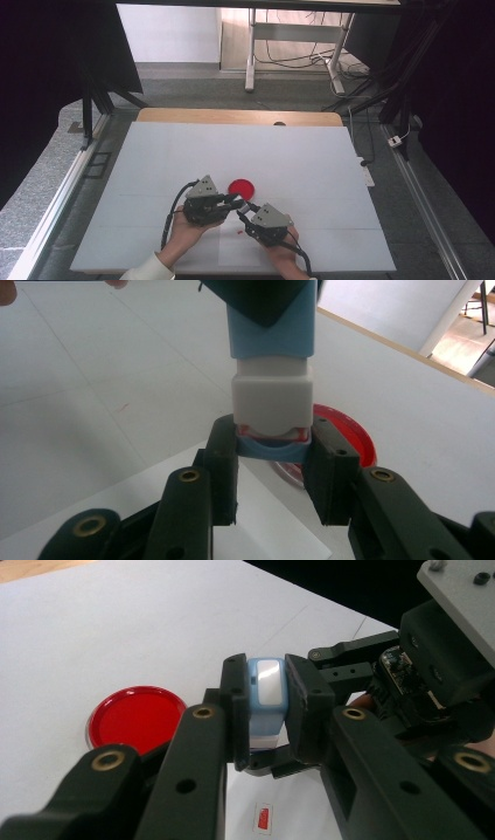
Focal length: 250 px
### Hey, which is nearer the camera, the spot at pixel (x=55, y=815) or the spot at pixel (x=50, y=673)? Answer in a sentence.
Between the spot at pixel (x=55, y=815) and the spot at pixel (x=50, y=673), the one that comes first in depth is the spot at pixel (x=55, y=815).

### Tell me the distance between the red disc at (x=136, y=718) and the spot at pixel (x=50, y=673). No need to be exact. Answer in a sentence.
Going straight from the red disc at (x=136, y=718) to the spot at pixel (x=50, y=673) covers 0.10 meters.

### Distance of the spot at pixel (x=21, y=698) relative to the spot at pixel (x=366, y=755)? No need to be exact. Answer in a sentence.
distance from the spot at pixel (x=366, y=755) to the spot at pixel (x=21, y=698) is roughly 0.26 meters

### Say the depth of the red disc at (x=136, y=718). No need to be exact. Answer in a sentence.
Along the camera's viewing axis, the red disc at (x=136, y=718) is 0.21 meters out.

